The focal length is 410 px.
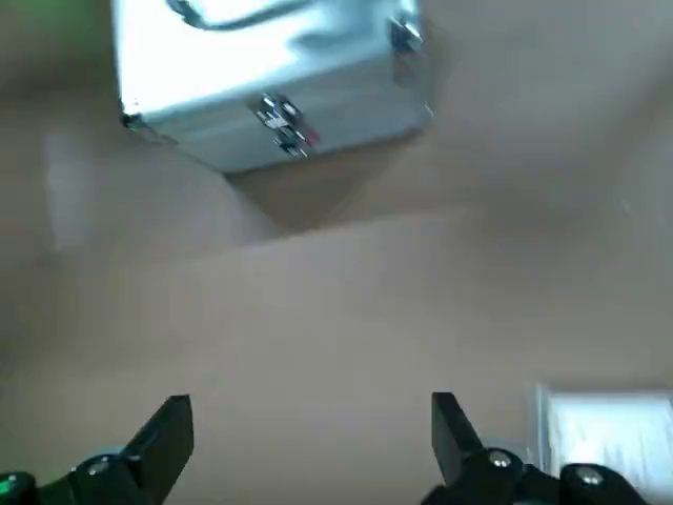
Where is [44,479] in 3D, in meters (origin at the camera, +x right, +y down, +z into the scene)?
(-0.363, 0.279, 0.502)

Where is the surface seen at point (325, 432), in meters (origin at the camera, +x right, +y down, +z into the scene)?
(-0.013, 0.184, 0.418)

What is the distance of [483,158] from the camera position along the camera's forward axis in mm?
405

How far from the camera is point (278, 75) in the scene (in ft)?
1.005

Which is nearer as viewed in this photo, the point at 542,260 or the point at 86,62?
the point at 542,260

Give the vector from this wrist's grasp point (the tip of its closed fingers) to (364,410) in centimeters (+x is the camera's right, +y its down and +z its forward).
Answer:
(3.5, 10.3, 25.5)

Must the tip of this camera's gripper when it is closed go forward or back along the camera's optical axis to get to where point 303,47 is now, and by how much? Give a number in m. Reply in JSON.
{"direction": "forward", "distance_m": 0.147}

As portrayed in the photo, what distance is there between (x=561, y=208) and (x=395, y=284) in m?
0.172

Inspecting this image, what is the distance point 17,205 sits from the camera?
0.561 m

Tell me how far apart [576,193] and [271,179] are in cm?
31.2

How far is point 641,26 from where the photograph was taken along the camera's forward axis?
380 millimetres

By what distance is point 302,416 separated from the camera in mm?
426

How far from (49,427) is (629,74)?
755mm

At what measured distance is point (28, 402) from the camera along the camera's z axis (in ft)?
1.709

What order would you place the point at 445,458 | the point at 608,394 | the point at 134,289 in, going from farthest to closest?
the point at 134,289
the point at 608,394
the point at 445,458

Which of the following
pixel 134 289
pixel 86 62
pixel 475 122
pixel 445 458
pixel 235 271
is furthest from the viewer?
pixel 86 62

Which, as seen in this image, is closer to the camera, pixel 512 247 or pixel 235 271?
pixel 512 247

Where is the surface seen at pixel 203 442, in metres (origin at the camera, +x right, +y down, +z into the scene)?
(-0.150, 0.210, 0.452)

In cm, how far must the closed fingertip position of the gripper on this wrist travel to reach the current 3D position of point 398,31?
25.4

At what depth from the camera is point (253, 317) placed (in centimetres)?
45.2

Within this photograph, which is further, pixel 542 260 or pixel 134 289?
pixel 134 289

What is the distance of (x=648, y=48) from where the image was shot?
0.377m

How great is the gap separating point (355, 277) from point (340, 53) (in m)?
0.216

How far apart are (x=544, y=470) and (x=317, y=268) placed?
283mm

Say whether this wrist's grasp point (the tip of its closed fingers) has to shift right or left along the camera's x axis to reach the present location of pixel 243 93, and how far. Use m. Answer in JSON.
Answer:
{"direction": "left", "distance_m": 0.065}

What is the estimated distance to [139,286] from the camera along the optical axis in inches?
19.51

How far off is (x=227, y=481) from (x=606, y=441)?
37.3 cm
